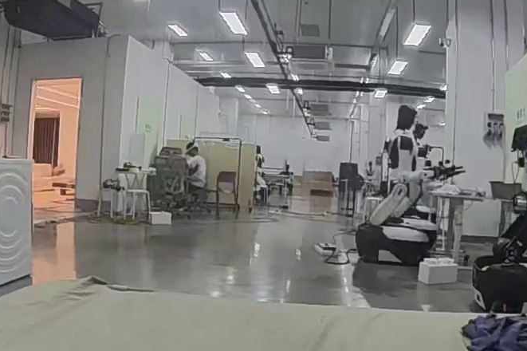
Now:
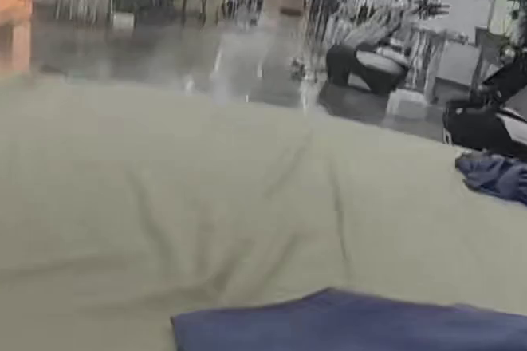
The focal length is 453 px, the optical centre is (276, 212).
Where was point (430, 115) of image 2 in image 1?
[461, 276]
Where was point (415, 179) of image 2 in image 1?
out of view
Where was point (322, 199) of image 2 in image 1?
out of view
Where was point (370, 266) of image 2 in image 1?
out of view
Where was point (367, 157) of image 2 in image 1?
[378, 341]
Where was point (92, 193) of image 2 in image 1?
out of view
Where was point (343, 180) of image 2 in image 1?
out of view
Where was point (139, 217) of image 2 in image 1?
out of view
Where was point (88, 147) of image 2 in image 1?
out of view
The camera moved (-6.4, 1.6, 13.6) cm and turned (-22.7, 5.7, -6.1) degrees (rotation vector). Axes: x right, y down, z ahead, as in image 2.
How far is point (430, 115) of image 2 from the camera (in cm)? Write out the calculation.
In image 1: (461, 276)
Lens distortion: too large to triangulate
Depth ≈ 372.2 cm
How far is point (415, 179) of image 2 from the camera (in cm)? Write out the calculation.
In image 1: out of view, so can't triangulate
Depth ≈ 82.1 cm
